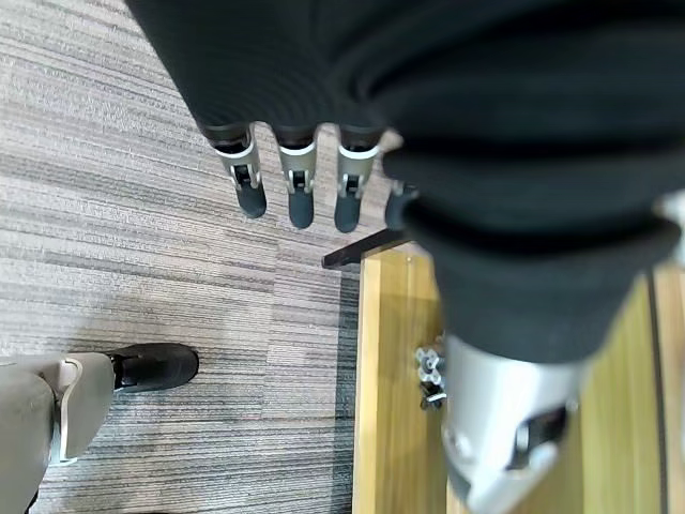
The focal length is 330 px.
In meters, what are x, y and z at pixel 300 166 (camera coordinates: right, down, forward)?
(-0.022, -0.049, 0.149)

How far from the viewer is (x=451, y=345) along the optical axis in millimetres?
64

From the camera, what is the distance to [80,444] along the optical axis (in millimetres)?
243

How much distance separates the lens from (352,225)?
18.1 centimetres

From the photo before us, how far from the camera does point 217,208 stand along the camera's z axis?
539 mm

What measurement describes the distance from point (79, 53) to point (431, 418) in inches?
30.45

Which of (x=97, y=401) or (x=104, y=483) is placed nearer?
(x=97, y=401)

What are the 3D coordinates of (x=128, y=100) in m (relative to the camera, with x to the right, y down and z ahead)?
(-0.337, -0.270, 0.508)

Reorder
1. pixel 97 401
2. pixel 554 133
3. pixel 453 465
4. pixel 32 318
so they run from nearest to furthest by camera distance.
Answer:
pixel 554 133, pixel 453 465, pixel 97 401, pixel 32 318

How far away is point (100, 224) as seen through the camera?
0.477 meters

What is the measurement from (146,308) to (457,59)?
1.789 feet

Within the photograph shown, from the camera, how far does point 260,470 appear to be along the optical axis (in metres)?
0.525

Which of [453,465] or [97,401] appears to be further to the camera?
[97,401]

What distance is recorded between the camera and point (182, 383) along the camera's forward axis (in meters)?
0.476

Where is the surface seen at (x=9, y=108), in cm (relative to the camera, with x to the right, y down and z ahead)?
(-46.8, -23.2, 44.8)

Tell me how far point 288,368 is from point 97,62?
0.553 metres

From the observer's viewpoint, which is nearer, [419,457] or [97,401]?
[97,401]

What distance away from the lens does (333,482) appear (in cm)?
57.1

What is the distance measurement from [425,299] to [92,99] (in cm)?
59.2

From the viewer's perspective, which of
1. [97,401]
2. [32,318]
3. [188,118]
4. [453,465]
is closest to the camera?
[453,465]

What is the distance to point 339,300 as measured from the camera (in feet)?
2.003

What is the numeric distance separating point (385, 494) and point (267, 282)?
37.1cm
